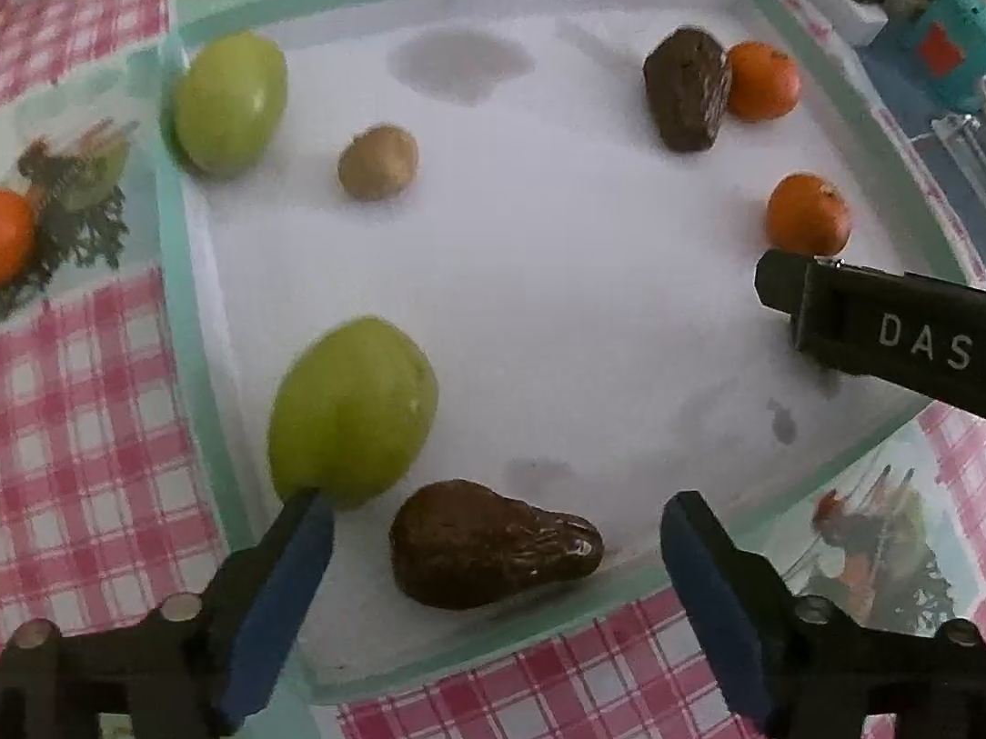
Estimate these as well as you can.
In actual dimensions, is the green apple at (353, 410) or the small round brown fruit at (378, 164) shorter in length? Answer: The small round brown fruit
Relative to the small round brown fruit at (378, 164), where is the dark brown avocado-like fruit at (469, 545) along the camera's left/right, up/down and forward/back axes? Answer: 30 millimeters to the right, 103 millimeters down and 39 millimeters back
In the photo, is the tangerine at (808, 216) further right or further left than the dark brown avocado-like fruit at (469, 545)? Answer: Right
